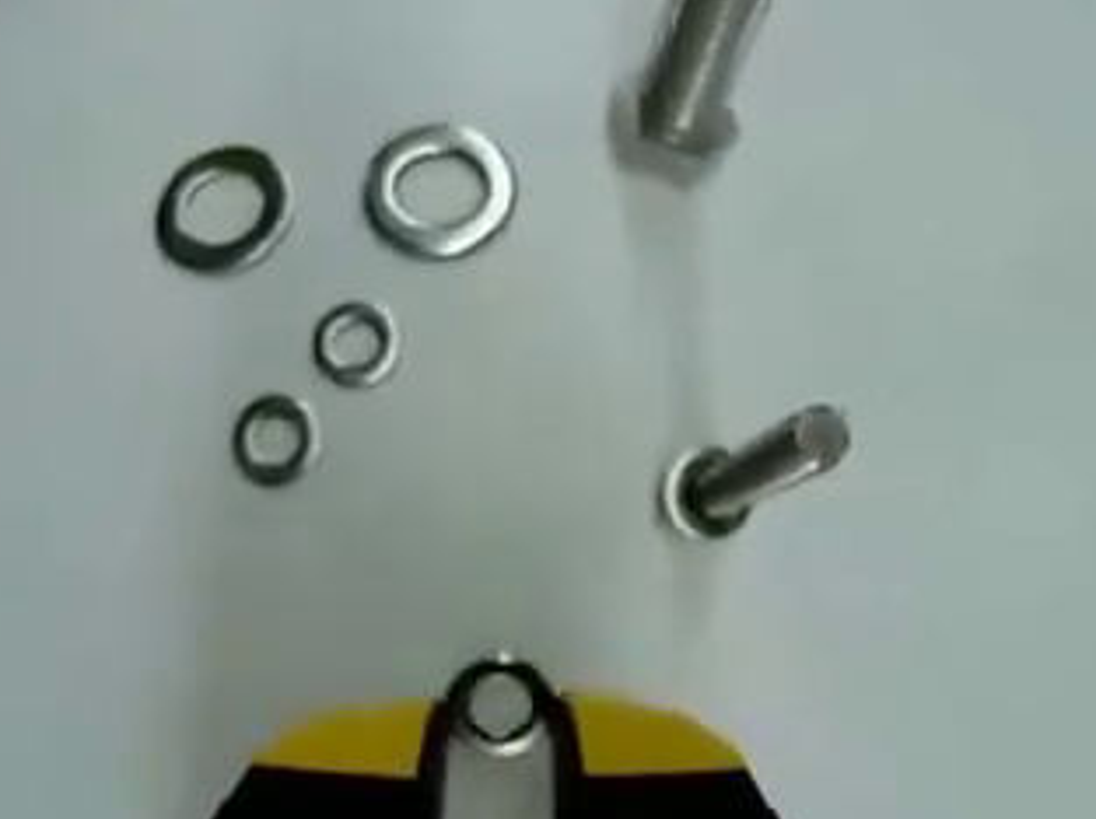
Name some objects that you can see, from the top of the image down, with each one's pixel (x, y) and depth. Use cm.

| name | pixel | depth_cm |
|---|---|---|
| metal washer | [393, 225] | 17.1 |
| metal washer | [180, 246] | 16.9 |
| metal bolt | [709, 491] | 14.0 |

